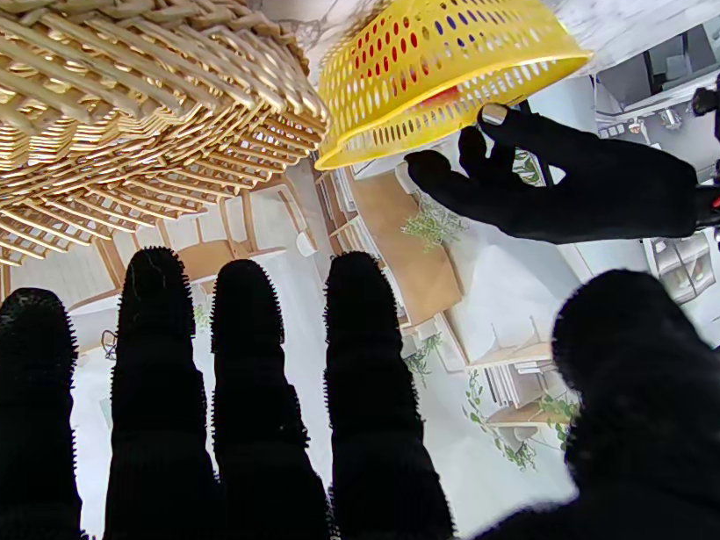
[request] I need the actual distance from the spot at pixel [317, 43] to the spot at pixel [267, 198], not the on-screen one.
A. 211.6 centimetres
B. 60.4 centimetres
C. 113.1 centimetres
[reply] B.
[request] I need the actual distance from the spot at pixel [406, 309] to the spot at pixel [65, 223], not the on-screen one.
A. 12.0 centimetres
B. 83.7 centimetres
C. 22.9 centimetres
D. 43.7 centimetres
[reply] B.
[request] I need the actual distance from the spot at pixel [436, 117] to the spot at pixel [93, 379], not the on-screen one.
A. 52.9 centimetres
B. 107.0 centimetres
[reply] A.
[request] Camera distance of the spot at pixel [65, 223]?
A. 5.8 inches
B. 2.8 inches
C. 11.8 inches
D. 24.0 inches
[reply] C.
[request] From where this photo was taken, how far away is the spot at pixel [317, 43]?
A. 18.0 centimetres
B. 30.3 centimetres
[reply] B.
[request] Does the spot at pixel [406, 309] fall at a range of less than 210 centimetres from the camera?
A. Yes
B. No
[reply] A.
